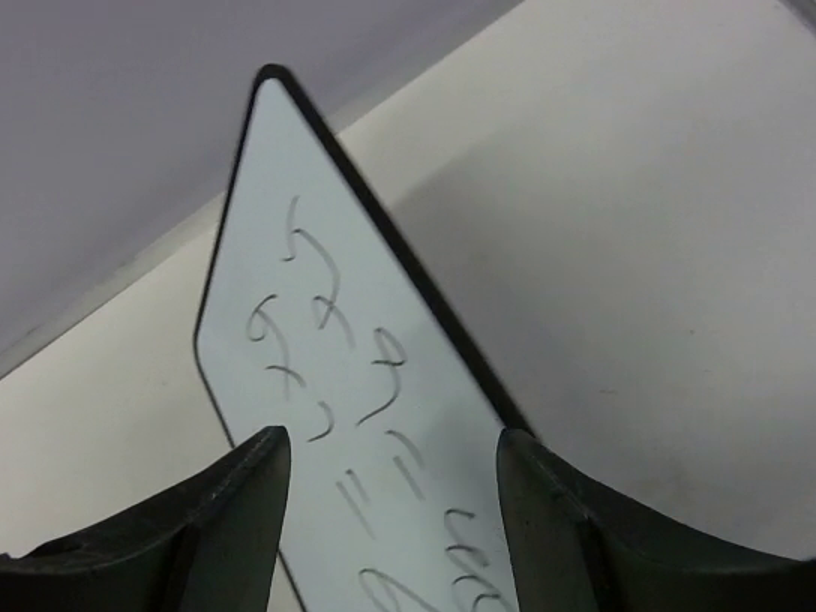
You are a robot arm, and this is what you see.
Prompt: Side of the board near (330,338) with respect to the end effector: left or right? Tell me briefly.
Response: The board? left.

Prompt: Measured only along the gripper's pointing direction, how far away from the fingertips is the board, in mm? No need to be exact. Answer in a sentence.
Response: I'd say 76 millimeters.

